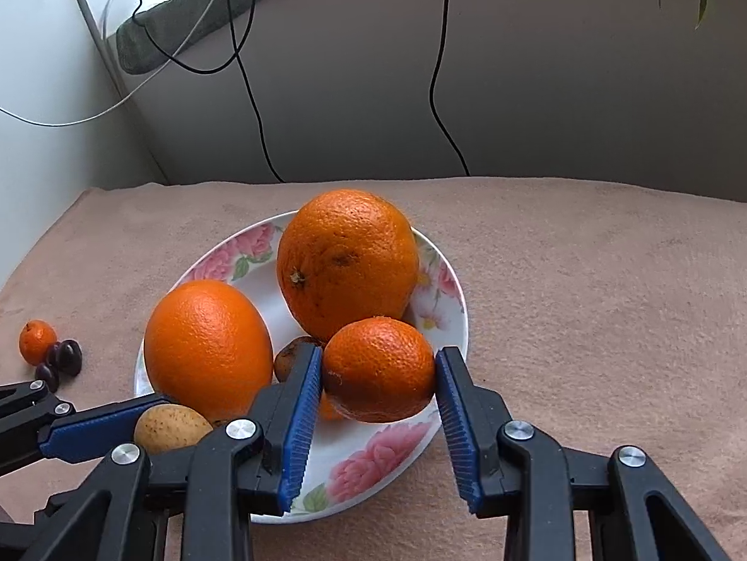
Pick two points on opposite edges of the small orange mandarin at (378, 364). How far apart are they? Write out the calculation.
Real span ~ 3.3 cm
Edge pixels: (376, 423), (380, 316)
Apparent span = sqrt((380 - 376)**2 + (423 - 316)**2) = 107 px
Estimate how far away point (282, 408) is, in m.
0.085
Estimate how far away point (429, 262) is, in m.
0.194
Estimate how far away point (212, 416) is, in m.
0.145
